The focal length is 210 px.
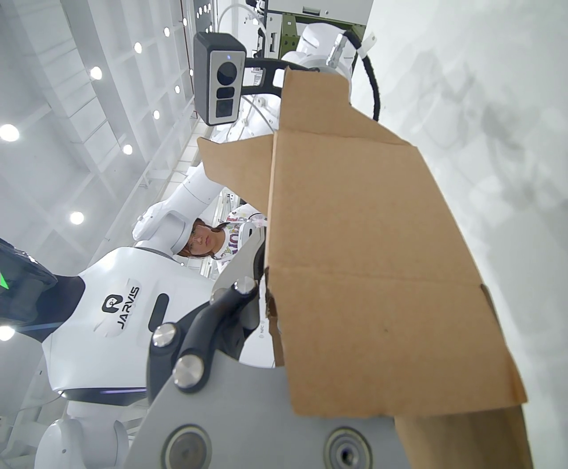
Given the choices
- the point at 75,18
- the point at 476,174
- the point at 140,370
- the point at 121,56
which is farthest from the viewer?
the point at 121,56

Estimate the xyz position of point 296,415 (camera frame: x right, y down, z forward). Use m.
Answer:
(0.004, 0.047, 0.048)

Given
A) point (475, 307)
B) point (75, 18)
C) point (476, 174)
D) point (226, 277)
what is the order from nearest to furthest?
point (475, 307) < point (226, 277) < point (476, 174) < point (75, 18)

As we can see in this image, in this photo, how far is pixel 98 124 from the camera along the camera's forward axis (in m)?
3.984

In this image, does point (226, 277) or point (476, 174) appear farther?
point (476, 174)

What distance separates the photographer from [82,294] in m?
0.360

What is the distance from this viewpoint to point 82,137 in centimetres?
368.2

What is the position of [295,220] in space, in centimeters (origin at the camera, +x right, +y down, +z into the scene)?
(0.5, 0.0, 7.8)

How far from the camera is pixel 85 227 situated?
12.935ft

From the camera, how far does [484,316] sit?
0.201ft

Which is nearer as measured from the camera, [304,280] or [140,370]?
[304,280]

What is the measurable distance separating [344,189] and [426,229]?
0.035m

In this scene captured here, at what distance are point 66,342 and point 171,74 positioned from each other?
6.939m

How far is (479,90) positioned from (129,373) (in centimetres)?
60.4

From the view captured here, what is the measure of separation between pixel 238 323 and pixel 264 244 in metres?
0.042

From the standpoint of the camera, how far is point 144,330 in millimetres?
348

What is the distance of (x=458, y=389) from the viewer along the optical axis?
5.0 centimetres

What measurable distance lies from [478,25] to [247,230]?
92.6cm

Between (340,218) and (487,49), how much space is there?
26.4cm

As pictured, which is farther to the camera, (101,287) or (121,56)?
(121,56)

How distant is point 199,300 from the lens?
0.438 metres

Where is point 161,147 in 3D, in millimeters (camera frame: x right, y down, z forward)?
(-3141, -1927, 5516)

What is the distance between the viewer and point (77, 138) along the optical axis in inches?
143.17
